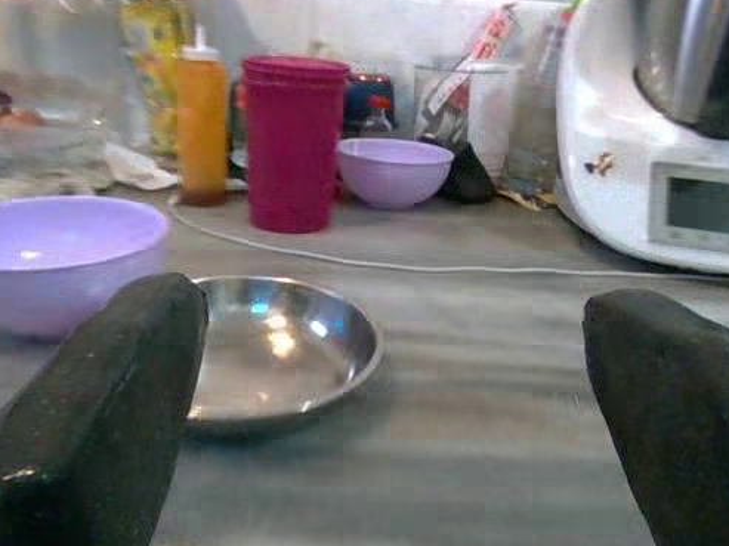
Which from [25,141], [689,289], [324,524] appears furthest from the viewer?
[25,141]

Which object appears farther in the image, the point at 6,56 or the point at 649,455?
the point at 6,56

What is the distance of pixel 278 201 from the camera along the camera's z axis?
56.3cm

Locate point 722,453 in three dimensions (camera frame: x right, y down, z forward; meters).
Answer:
(0.040, 0.020, 0.069)

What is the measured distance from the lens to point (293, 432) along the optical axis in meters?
0.29

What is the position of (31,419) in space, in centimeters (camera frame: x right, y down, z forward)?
(-3.4, 1.5, 6.0)

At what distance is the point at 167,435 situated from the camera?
0.272ft

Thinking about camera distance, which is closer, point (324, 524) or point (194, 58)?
point (324, 524)

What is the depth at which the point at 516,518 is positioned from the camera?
0.839ft

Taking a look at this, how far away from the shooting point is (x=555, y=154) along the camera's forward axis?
0.78m

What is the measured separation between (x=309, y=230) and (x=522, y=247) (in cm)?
20.9

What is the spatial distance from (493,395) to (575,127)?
1.153ft

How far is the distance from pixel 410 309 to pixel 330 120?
212mm

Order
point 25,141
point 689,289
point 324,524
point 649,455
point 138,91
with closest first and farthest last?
point 649,455, point 324,524, point 689,289, point 25,141, point 138,91

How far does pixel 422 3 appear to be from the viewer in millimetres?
785

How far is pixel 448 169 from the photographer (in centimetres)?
66.9

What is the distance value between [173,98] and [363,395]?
59.1cm

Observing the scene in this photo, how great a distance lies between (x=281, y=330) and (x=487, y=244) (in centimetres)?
29.3

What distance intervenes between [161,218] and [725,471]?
364 mm

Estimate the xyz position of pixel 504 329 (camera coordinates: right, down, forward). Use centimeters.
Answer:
(9.6, 3.8, 41.7)

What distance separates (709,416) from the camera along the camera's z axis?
0.235 feet

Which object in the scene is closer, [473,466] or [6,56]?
[473,466]

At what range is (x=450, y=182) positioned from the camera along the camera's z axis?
717mm
